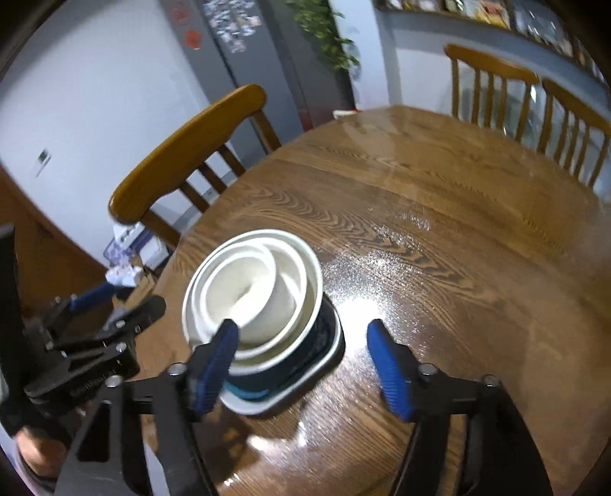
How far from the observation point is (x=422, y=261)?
9.20 inches

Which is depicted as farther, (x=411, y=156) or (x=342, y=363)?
(x=411, y=156)

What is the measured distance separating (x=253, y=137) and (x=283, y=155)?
3.730ft

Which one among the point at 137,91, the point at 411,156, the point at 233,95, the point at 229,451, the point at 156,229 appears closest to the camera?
the point at 229,451

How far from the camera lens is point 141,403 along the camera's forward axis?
62mm

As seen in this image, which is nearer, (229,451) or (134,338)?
(134,338)

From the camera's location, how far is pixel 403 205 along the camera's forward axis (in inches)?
11.04

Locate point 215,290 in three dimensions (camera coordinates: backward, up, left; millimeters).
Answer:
(-205, -27, 80)

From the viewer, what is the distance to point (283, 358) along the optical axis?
152 mm

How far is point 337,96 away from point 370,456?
143.2 centimetres

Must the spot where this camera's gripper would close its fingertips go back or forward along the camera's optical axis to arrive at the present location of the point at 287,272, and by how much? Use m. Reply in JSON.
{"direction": "forward", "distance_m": 0.059}

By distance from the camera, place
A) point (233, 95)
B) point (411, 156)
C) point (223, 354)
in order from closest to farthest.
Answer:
point (223, 354) → point (411, 156) → point (233, 95)

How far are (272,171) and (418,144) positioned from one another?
26.6cm

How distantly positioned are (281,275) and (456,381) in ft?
0.468

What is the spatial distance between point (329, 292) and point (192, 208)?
5.730 ft

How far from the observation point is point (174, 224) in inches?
63.73

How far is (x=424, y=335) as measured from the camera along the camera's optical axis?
194 mm

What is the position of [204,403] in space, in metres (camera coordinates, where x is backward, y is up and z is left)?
(-0.069, -0.052, 0.036)

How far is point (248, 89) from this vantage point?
0.419 metres

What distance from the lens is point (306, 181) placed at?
1.164 feet

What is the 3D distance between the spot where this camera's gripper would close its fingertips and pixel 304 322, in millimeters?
37

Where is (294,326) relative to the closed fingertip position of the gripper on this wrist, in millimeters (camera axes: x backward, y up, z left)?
(-32, -10, 7)

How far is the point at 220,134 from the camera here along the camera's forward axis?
43.6 centimetres

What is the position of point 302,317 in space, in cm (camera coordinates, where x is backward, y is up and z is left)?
(-16.6, -4.1, 0.1)

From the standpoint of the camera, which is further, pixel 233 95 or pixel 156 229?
pixel 233 95

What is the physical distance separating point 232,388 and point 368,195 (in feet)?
0.930

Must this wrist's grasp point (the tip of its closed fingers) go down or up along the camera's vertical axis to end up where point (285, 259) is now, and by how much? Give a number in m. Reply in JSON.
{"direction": "up", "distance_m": 0.037}
